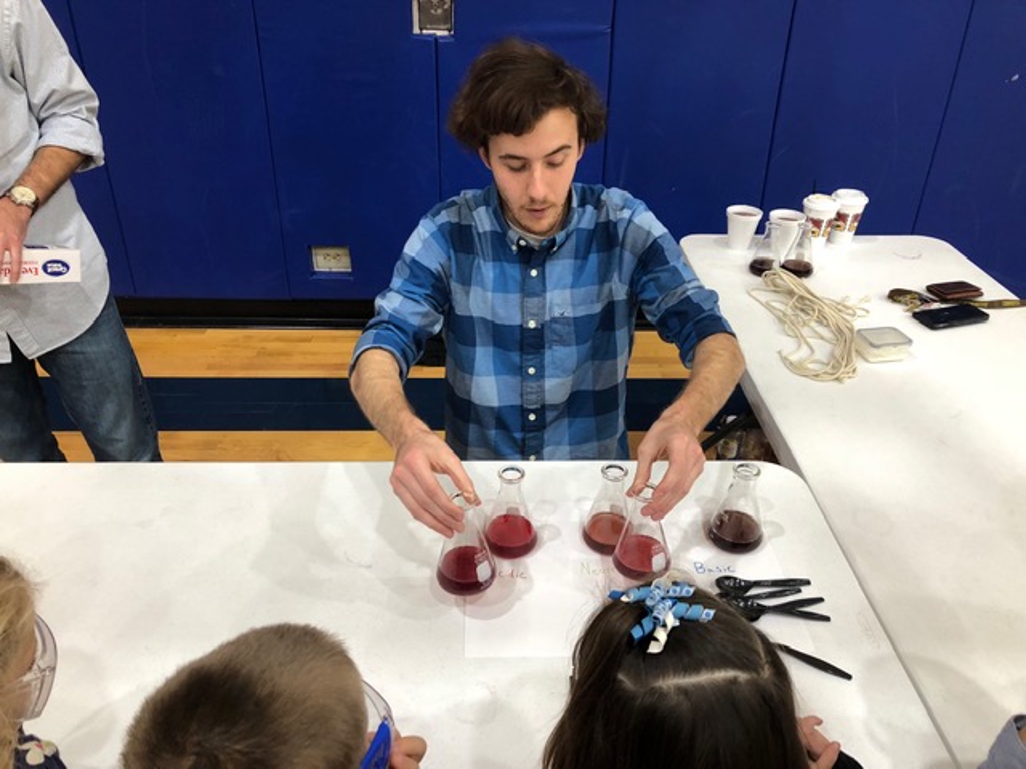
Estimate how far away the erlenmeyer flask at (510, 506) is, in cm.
114.7
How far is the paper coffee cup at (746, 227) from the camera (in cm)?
217.0
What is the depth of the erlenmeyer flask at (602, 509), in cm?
115.7
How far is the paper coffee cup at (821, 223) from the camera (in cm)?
217.7
